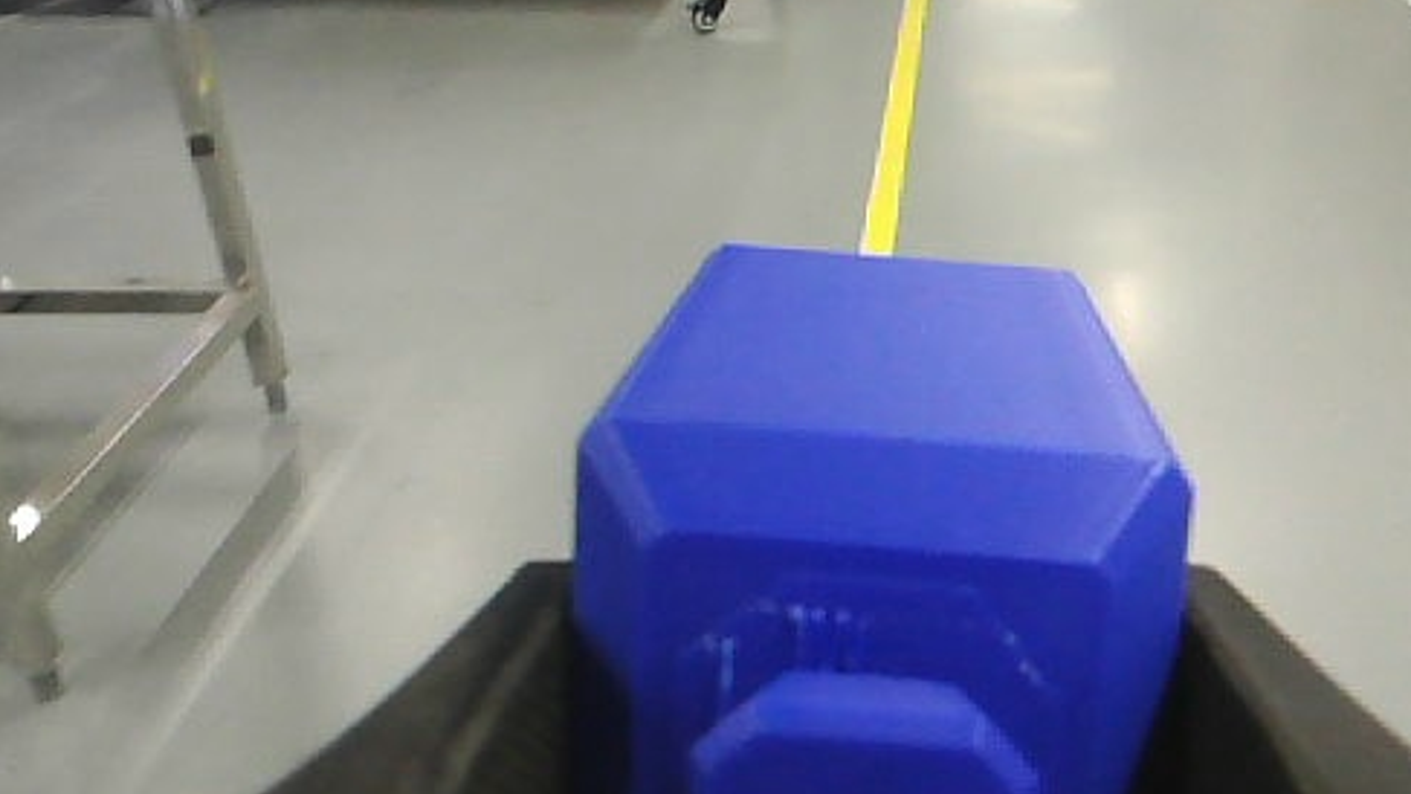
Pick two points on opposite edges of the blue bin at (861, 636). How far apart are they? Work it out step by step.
Physical size ≈ 4.4 cm
Opposite edges: (577, 615), (1172, 659)
Apparent size = √((1172 - 577)² + (659 - 615)²) = 597 px
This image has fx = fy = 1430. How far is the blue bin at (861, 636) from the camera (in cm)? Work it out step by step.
Depth = focal length × physical size / apparent size = 1430 × 4.4 / 597 = 10.5 cm
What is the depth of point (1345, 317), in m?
2.20
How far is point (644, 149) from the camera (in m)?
2.85
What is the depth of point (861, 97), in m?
3.08
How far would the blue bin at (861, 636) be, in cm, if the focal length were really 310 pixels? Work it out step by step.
Depth = focal length × physical size / apparent size = 310 × 4.4 / 597 = 2.3 cm
